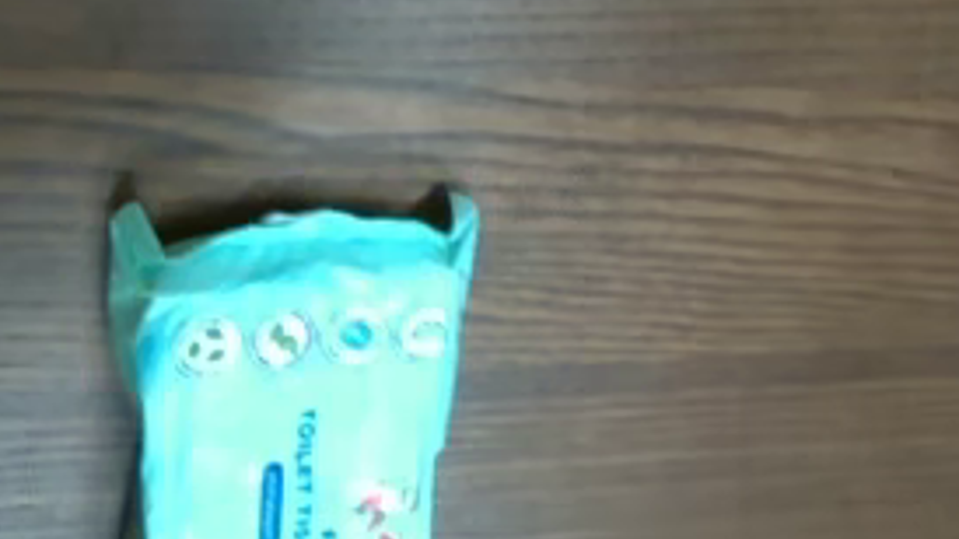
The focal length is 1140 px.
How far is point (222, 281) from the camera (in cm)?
22.7
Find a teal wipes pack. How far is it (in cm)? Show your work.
Location: (281, 320)
Endpoints: (142, 470), (432, 478)
Size in the image = sqrt((432 - 142)**2 + (478 - 470)**2) = 290 px
Actual size ~ 6.3 cm
Depth = focal length * actual size / size in the image = 1140 * 6.3 / 290 = 24.8 cm
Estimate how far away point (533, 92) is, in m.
0.257
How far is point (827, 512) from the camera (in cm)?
33.2
